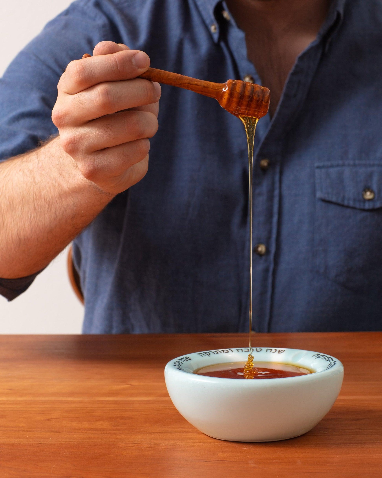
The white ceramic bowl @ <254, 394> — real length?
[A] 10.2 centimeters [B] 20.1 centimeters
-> [A]
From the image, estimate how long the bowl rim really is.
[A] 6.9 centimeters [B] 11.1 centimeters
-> [B]
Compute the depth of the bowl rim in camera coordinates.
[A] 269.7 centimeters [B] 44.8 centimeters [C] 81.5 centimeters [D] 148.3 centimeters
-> [B]
